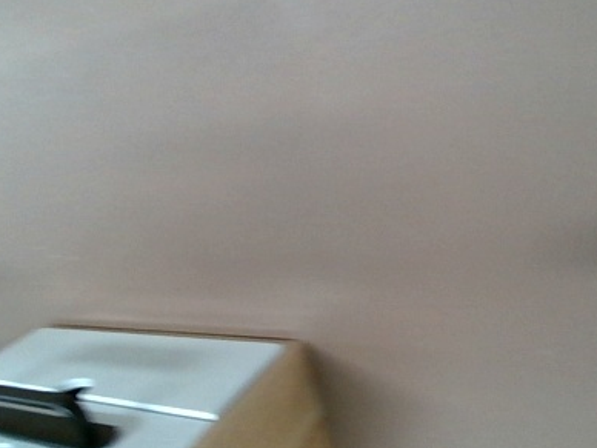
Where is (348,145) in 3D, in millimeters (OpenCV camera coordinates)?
(34, -53, 407)

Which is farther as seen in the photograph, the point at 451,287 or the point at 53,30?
the point at 53,30

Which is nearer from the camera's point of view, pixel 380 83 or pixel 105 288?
pixel 380 83

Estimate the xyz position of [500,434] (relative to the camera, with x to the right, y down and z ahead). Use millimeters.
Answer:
(150, 156, 431)

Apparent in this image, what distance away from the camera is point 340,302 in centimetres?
45.8

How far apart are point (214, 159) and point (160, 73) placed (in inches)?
3.02

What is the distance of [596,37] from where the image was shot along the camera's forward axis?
1.031 feet

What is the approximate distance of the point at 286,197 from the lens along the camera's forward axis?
0.446m

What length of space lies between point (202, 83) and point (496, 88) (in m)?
0.211

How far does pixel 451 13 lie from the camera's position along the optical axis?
0.345 m

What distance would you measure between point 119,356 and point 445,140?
34.9cm

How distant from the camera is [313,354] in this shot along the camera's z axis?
1.609 ft

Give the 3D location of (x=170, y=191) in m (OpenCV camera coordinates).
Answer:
(-0.107, -0.027, 0.502)

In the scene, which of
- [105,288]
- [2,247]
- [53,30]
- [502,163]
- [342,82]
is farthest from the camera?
[2,247]

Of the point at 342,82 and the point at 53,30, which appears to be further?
the point at 53,30

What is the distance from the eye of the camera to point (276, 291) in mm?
486

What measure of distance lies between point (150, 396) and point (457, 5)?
0.349 metres

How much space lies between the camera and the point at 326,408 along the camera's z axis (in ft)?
1.660

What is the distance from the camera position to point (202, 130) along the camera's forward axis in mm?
461

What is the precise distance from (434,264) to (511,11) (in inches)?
6.50

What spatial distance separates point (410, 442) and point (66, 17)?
443mm

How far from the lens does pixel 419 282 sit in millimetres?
418

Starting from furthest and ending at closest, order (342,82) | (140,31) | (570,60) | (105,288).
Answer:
1. (105,288)
2. (140,31)
3. (342,82)
4. (570,60)
